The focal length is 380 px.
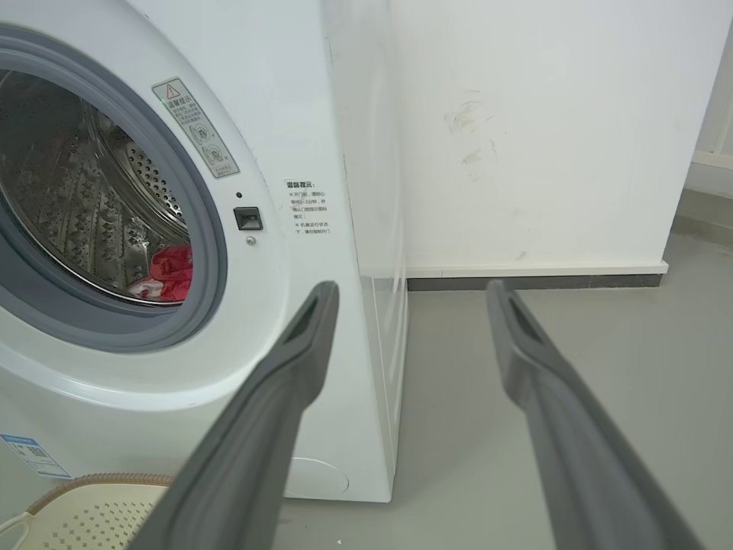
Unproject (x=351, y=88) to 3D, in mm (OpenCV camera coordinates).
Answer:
(-13, -163, 327)

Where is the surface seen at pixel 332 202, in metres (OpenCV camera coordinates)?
(-0.028, -0.062, 0.319)

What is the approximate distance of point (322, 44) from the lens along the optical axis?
260 millimetres

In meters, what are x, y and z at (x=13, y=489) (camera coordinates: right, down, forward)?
(-0.617, 0.375, 0.686)

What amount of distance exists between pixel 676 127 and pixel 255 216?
896 millimetres

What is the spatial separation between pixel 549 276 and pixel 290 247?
0.847m

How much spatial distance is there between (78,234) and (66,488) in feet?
1.299

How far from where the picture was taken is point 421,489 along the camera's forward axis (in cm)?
60.5

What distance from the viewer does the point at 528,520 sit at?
1.756 ft

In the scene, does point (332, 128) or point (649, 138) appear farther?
point (649, 138)

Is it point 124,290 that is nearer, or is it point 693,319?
point 124,290

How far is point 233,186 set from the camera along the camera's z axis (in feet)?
1.141

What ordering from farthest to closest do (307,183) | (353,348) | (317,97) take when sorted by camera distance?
(353,348) > (307,183) > (317,97)

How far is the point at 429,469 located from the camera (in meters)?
0.632

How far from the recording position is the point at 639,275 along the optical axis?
0.927 m

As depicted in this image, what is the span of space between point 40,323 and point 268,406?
0.557 m

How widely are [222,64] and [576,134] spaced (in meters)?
0.781

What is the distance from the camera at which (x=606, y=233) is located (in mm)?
887

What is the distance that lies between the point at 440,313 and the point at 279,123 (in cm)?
77.7

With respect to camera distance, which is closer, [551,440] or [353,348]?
[551,440]

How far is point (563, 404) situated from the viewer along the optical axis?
0.070 metres

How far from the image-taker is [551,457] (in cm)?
6.7

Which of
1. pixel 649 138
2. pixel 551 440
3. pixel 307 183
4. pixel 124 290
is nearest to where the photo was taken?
pixel 551 440
